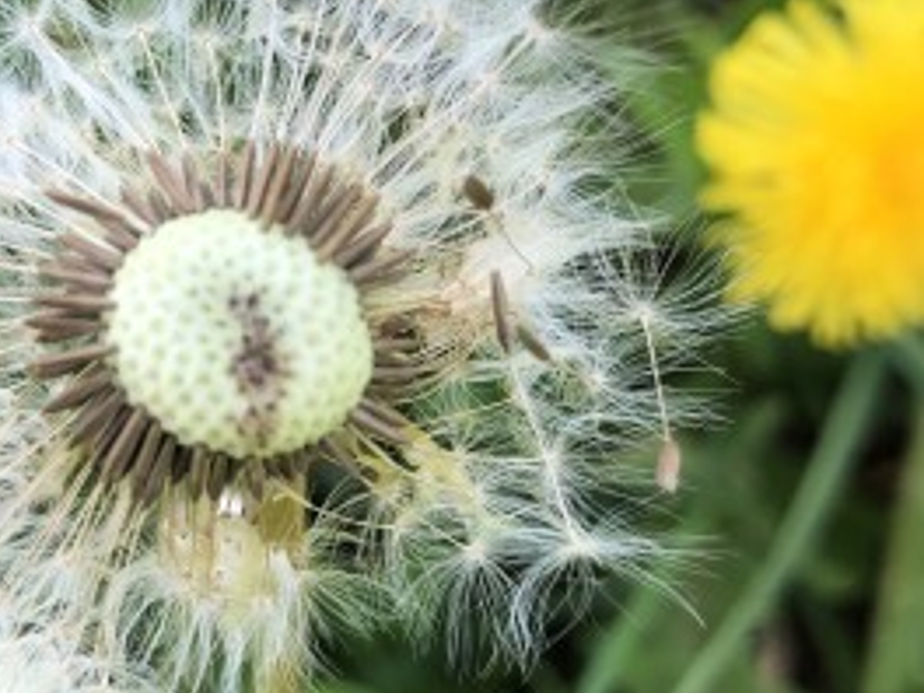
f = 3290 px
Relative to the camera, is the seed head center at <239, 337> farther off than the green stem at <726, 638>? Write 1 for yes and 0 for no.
0
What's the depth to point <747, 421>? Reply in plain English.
From the lens, point <747, 421> is about 20.8 centimeters away.
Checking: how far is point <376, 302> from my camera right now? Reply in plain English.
Point <376, 302> appears at a camera distance of 15.8 centimeters.
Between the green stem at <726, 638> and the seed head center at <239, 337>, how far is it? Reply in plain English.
The green stem at <726, 638> lies at a distance from the seed head center at <239, 337> of about 4.9 centimeters.
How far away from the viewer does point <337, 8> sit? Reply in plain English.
The depth at point <337, 8> is 17.5 centimeters.
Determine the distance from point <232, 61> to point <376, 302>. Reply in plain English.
Taking depth into account, point <232, 61> and point <376, 302> are 2.0 centimeters apart.
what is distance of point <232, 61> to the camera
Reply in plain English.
The image puts point <232, 61> at a depth of 17.2 centimeters.
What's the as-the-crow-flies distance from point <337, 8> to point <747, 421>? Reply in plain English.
As the crow flies, point <337, 8> to point <747, 421> is 4.8 centimeters.
